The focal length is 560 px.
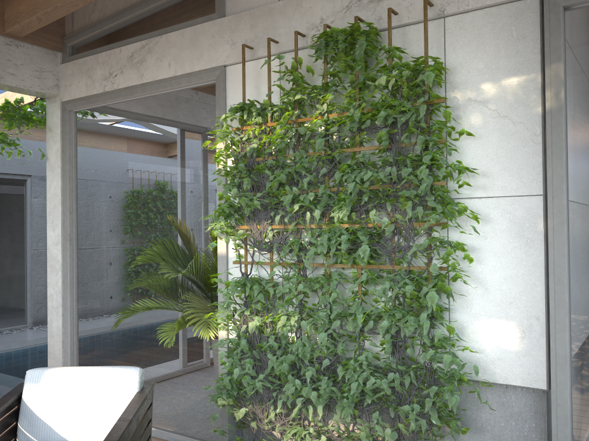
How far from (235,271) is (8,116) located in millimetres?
2534

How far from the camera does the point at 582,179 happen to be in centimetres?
267

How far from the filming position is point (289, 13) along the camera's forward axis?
11.5 ft

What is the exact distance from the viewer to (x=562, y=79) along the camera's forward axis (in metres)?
2.68

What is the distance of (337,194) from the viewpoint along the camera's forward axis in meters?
3.21

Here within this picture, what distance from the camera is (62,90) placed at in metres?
4.79

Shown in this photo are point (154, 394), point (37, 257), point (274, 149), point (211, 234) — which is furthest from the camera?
point (37, 257)

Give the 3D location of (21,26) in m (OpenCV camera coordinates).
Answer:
(-2.10, -1.50, 4.31)

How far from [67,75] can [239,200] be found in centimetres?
234

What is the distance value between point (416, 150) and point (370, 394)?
4.43 feet

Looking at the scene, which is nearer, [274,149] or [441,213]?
[441,213]

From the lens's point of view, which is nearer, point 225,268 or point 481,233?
point 481,233

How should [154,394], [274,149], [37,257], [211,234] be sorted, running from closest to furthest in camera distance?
[274,149], [211,234], [154,394], [37,257]

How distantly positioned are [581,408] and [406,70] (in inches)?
72.2

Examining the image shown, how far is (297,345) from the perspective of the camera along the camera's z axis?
3220mm

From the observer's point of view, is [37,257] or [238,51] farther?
[37,257]

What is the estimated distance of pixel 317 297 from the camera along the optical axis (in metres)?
3.43

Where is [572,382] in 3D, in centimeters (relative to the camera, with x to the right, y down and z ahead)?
(131, 77, 269)

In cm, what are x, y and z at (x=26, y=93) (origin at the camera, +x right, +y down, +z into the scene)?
(-226, -107, 472)

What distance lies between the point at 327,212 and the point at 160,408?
6.90 ft

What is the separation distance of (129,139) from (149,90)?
0.44 m

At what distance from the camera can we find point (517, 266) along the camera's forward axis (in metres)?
2.80

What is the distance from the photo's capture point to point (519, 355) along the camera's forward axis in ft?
9.17
